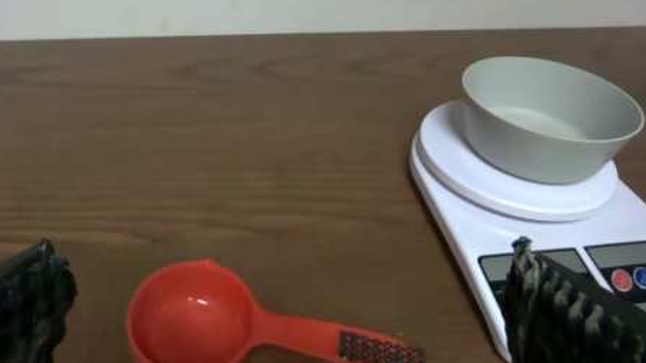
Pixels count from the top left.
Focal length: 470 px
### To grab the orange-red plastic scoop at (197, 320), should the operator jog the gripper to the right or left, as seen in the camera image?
Left.

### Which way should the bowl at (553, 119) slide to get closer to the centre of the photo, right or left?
Left.

